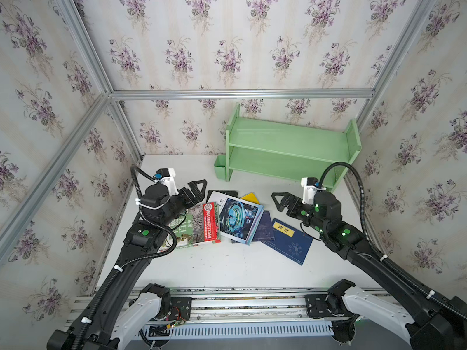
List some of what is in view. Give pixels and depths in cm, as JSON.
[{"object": "blue thin booklet", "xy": [294, 244], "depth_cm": 89.2}, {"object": "aluminium frame horizontal bar", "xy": [199, 94], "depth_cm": 101.8}]
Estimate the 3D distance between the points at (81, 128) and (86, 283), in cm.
58.5
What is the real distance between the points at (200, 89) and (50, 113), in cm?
58.7
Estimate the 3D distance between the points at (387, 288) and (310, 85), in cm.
85.0
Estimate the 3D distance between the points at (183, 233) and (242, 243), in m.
0.249
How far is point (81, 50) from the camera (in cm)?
79.8
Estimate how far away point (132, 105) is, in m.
1.083
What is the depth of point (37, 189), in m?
0.596
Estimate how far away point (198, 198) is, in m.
0.646
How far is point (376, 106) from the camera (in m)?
1.012
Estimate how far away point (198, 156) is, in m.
1.248
